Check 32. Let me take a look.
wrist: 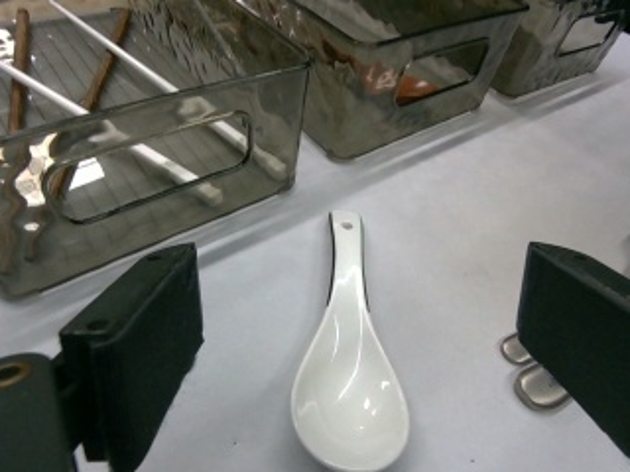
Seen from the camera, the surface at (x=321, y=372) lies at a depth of 0.160 m.
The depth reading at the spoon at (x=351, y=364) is 0.165 m.
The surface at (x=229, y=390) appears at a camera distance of 0.165 m.
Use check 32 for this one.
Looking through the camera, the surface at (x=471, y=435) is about 0.164 m away.
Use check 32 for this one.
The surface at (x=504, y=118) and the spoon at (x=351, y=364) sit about 0.252 m from each other.
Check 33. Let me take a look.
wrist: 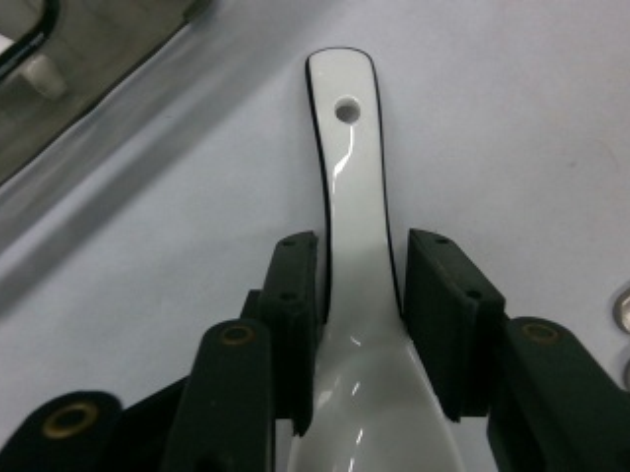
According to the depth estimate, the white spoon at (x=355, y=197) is 0.096 m from the camera.
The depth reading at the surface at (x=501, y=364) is 0.065 m.
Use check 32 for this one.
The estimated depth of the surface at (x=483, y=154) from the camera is 0.291 m.
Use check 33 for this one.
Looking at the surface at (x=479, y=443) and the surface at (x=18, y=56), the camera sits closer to the surface at (x=18, y=56).
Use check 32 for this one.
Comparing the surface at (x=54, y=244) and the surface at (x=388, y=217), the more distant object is the surface at (x=388, y=217).
